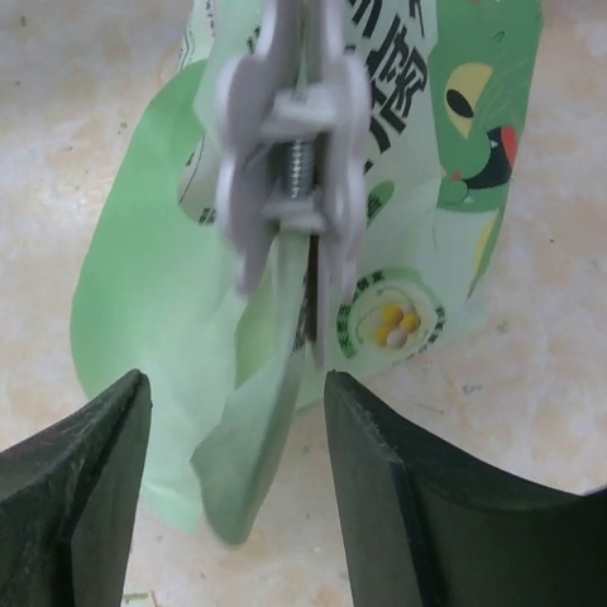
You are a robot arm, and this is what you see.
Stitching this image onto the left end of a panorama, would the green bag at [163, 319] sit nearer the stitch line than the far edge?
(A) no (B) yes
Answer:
A
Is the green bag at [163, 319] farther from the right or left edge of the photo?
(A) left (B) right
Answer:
B
